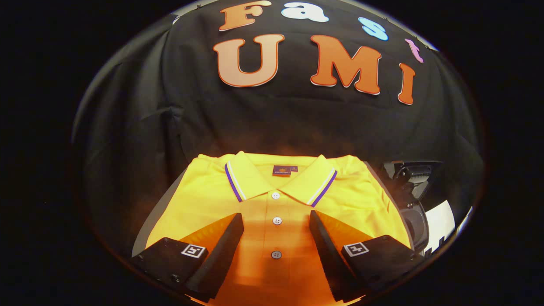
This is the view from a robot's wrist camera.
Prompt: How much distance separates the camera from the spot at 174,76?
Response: 48.5 cm

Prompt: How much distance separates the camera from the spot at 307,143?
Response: 72.1 cm

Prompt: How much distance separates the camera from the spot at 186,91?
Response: 56.7 cm

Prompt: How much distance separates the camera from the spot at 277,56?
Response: 48.2 cm

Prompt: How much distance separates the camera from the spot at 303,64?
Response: 49.7 cm

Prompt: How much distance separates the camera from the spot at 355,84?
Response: 51.5 cm

